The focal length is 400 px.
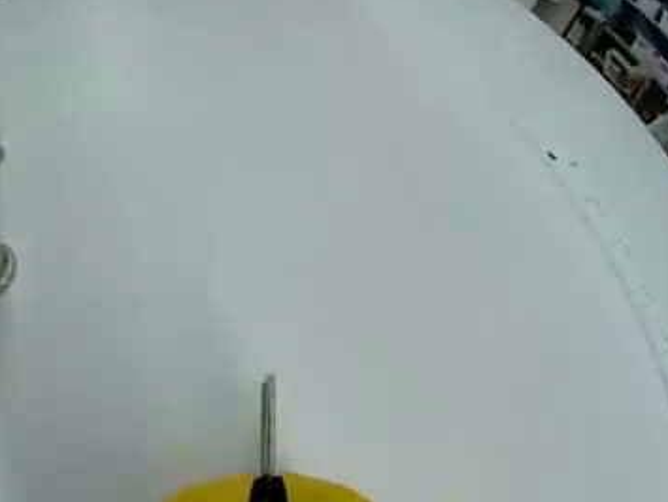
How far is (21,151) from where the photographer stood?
149 millimetres

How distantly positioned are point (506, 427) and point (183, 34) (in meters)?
0.300

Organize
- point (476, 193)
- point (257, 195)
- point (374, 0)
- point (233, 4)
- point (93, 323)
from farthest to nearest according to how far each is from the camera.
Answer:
point (374, 0) → point (233, 4) → point (476, 193) → point (257, 195) → point (93, 323)

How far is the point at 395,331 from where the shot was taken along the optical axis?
15.9 centimetres

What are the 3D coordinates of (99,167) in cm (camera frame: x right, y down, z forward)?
(-10.5, -4.2, 15.8)

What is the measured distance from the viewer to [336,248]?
0.172m

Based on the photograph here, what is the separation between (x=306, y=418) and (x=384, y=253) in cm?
8.1

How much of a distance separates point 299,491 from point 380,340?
7.3 cm

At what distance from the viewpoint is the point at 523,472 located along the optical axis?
143 mm

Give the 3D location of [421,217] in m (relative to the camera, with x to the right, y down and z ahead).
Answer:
(0.045, -0.017, 0.200)

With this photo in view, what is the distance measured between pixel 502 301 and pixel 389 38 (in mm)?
251

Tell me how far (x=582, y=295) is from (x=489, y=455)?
132 millimetres

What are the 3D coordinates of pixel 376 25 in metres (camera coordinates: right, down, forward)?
(0.048, -0.211, 0.332)

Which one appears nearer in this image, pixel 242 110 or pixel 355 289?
pixel 355 289

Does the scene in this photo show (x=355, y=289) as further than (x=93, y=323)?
Yes

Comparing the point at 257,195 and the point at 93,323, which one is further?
the point at 257,195

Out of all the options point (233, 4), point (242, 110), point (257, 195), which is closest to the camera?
point (257, 195)

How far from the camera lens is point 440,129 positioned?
254mm

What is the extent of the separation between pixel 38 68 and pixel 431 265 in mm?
261

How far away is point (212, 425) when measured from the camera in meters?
0.117

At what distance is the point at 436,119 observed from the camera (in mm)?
260

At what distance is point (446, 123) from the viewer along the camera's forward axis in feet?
0.857

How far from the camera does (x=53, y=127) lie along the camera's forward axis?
0.163m
